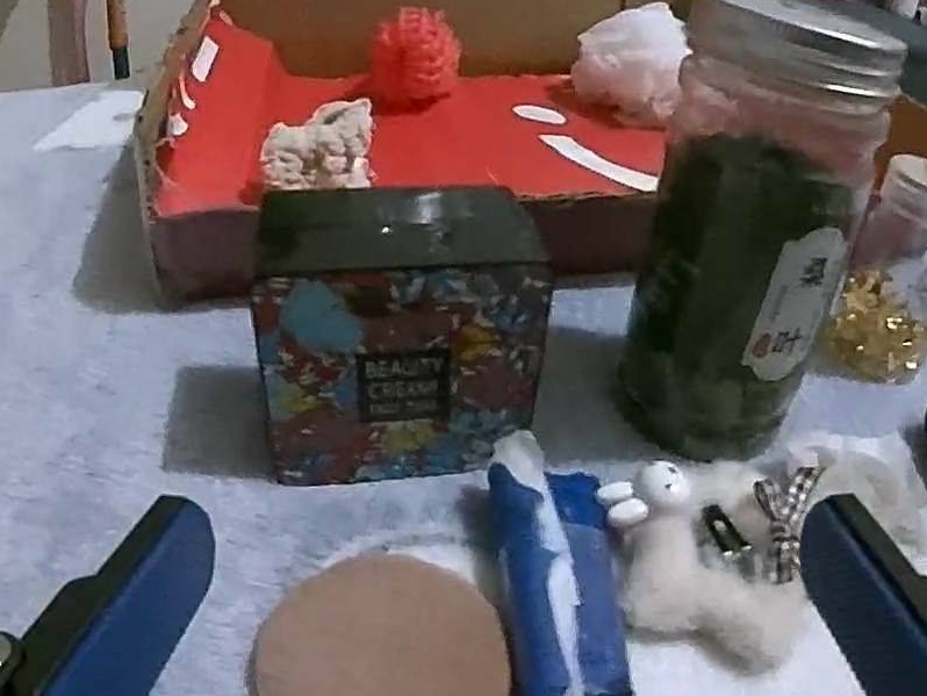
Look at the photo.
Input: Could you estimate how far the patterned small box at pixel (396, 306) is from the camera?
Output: 14.6 cm
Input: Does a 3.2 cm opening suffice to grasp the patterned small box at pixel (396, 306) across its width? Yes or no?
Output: no
